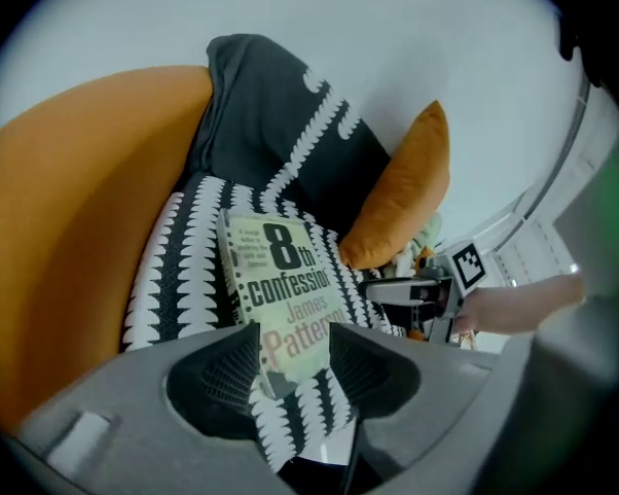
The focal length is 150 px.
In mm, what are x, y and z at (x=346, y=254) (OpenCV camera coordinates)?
(103, 20, 432)

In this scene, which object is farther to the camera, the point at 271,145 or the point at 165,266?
the point at 271,145

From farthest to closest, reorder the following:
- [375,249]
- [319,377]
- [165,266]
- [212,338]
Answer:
[375,249]
[319,377]
[165,266]
[212,338]

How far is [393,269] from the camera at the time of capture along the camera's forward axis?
0.57 m

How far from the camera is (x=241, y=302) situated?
15.8cm

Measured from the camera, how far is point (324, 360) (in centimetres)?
18.5

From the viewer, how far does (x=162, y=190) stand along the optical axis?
0.570 feet

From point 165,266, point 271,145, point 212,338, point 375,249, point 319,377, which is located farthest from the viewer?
point 375,249

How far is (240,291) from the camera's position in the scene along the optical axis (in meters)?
0.16

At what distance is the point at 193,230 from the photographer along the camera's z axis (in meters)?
0.20

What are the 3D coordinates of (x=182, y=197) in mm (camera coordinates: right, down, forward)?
(-218, -88, 215)

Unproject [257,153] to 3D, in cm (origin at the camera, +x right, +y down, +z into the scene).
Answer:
(-11.2, -20.6, 30.0)

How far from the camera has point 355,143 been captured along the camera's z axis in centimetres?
36.4

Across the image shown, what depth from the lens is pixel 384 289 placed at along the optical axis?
7.71 inches

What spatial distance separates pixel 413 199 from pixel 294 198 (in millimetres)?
315

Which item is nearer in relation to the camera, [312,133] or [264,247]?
[264,247]

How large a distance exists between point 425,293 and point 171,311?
311 mm

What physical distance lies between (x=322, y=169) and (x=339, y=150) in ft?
0.22

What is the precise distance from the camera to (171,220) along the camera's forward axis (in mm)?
182

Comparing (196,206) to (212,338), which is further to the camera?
(196,206)

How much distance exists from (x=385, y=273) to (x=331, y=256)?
33.7 cm

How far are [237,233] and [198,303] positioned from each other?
10.3 centimetres
